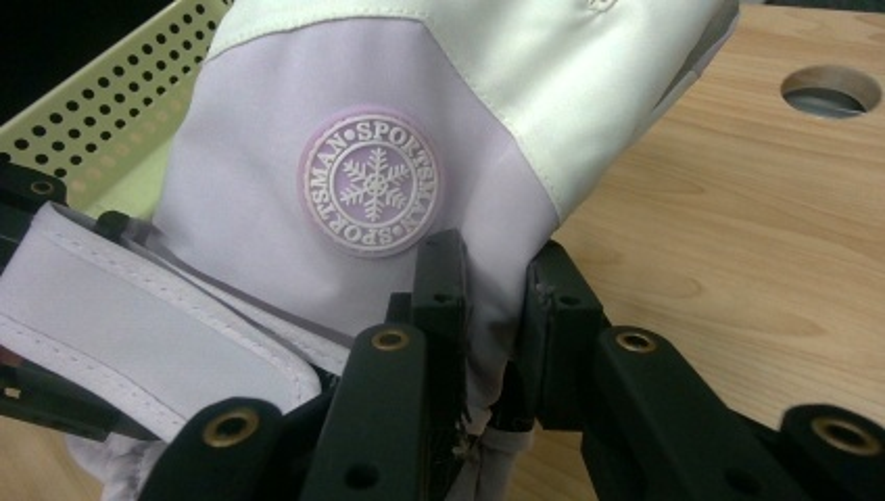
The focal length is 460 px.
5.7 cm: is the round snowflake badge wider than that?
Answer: no
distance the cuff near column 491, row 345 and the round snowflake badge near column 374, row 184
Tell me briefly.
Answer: Around 4.1 cm.
